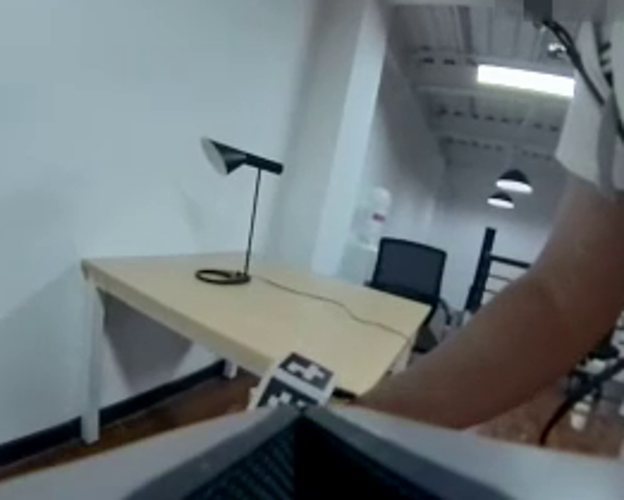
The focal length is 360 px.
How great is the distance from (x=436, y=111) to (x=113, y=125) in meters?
4.42

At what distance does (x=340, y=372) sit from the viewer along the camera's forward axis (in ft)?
2.29

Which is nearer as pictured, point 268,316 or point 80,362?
point 268,316

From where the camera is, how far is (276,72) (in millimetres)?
1558

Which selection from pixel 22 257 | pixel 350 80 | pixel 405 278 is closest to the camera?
pixel 22 257

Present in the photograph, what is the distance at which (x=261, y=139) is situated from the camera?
5.262 ft

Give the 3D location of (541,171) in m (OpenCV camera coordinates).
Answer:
(2.969, -0.980, 4.250)

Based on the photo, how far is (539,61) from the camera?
2644mm

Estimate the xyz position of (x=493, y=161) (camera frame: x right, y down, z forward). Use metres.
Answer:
(2.390, -1.131, 4.450)

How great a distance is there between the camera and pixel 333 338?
0.86 meters

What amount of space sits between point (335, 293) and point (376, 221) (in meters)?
1.25

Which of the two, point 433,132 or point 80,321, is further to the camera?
point 433,132

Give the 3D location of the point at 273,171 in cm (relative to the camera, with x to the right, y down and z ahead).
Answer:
(-12.2, -25.7, 114.8)

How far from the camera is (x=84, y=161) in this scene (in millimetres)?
908

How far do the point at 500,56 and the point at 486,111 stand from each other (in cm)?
141.9

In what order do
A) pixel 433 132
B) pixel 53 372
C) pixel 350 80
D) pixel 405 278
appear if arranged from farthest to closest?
pixel 433 132 → pixel 405 278 → pixel 350 80 → pixel 53 372

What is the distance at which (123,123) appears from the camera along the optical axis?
3.222 feet

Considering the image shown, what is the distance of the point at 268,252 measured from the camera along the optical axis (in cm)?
192.1

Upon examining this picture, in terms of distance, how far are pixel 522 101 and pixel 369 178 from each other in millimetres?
2144

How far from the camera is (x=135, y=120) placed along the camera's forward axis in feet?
3.33

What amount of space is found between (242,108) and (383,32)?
3.938 feet

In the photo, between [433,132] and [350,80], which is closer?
[350,80]

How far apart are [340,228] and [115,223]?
1332 millimetres
